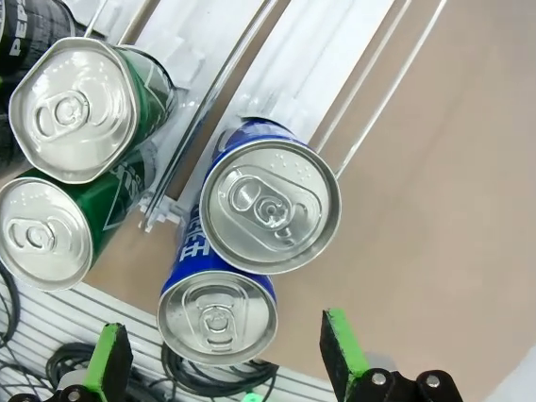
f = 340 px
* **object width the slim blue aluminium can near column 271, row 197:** 5.1 cm
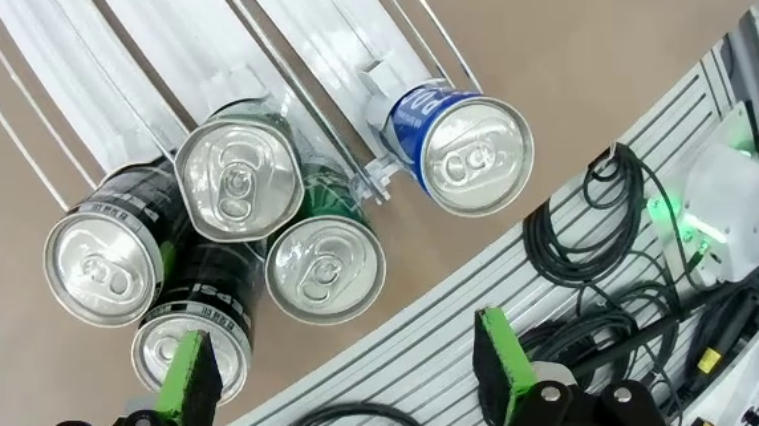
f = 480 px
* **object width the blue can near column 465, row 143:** 4.9 cm
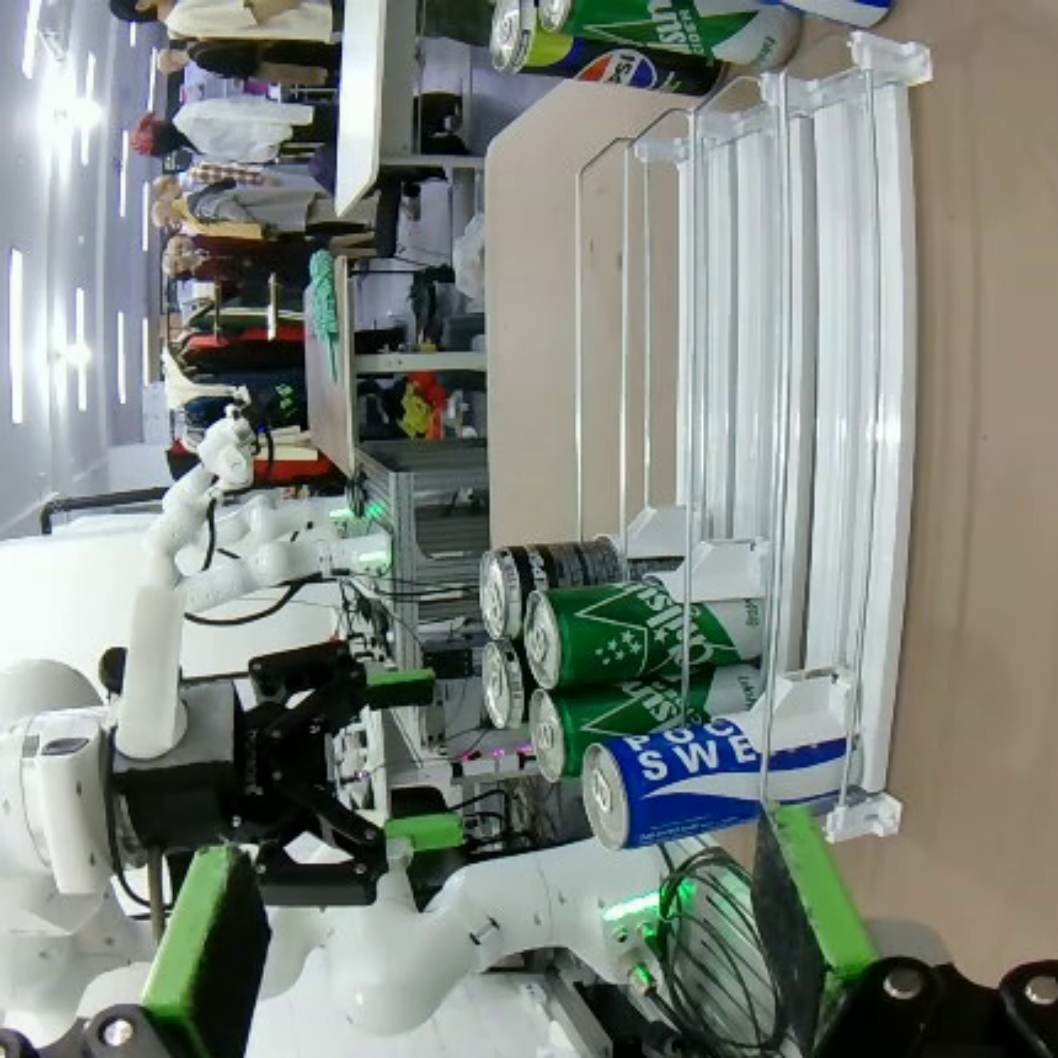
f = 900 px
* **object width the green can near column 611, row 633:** 5.2 cm
